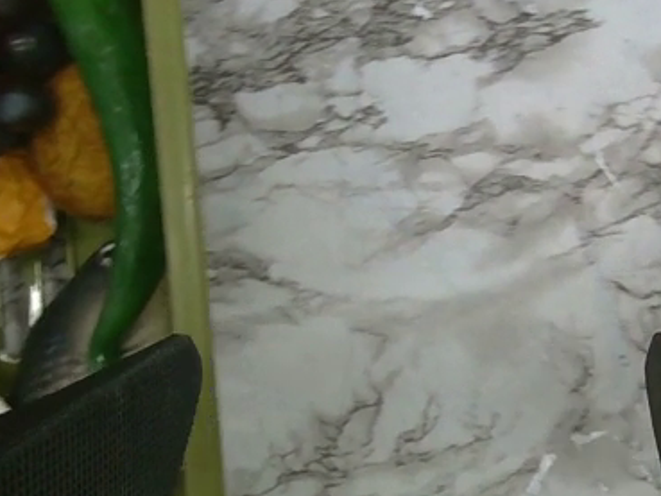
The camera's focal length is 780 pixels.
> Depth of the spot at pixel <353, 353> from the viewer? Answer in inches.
14.3 inches
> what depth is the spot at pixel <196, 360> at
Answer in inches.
6.0 inches
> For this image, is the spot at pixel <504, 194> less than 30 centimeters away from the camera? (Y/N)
N
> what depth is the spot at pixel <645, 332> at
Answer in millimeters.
371 millimeters
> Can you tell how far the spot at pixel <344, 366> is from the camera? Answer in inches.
14.3 inches
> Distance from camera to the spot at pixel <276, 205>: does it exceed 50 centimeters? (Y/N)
N
